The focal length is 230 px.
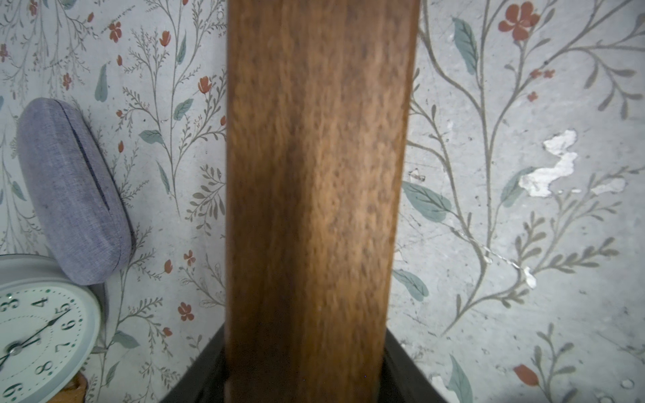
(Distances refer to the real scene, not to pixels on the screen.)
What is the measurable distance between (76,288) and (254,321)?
218mm

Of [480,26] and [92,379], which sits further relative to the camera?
[92,379]

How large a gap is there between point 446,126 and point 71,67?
0.315 m

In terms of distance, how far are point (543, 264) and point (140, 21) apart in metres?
0.297

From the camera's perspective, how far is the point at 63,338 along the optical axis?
186 millimetres

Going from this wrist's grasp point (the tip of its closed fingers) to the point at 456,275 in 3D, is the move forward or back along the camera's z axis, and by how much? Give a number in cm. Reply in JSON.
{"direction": "forward", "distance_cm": 2.3}

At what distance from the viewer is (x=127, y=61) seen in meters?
0.184

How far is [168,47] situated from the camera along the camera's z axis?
0.169 meters

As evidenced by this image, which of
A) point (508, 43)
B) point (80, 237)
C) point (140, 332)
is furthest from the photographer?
point (140, 332)

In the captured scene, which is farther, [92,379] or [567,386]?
[92,379]

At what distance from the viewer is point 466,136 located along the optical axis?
0.112 meters

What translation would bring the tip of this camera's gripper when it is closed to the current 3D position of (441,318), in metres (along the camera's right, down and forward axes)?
(0.073, 0.010, 0.027)

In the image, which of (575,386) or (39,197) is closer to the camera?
(575,386)

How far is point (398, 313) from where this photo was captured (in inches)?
5.11

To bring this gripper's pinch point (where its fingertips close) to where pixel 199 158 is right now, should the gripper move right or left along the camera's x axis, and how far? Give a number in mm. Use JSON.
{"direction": "left", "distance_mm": 80}

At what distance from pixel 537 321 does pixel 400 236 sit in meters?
0.071

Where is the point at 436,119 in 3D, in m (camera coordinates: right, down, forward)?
(0.066, -0.038, 0.116)

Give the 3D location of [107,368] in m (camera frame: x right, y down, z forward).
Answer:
(-0.204, 0.163, 0.231)

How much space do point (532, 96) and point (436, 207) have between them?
61mm

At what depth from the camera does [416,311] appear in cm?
12.7

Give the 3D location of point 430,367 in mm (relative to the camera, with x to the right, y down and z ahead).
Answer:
(70, 89, 126)

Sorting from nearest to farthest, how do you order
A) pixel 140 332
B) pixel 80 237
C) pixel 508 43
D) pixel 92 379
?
pixel 508 43
pixel 80 237
pixel 140 332
pixel 92 379

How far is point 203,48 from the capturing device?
15.8cm

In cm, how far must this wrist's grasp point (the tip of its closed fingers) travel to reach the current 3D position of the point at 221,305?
10.4

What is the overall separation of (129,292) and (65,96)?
18.6 centimetres

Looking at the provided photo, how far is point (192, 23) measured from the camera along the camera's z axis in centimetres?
16.0

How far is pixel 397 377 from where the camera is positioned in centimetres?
6.0
